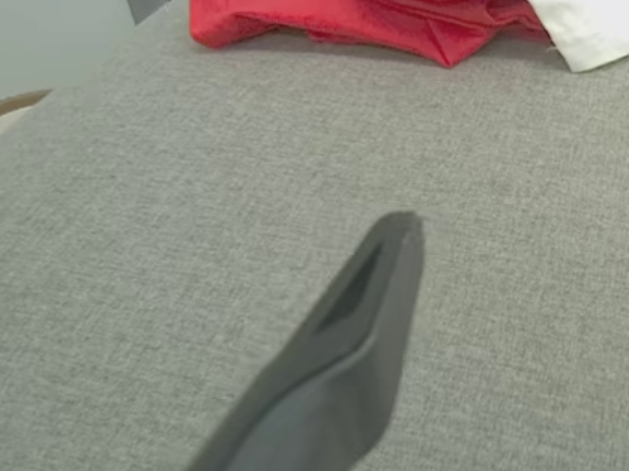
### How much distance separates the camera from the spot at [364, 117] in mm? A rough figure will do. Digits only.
292

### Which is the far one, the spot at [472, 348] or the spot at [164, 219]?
spot at [164, 219]

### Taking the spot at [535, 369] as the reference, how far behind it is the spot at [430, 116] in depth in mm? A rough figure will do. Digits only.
80

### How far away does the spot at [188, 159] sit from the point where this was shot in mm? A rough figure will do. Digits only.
294

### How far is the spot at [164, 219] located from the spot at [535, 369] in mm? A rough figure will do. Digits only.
137

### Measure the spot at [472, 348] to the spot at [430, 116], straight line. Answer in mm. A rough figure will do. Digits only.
107

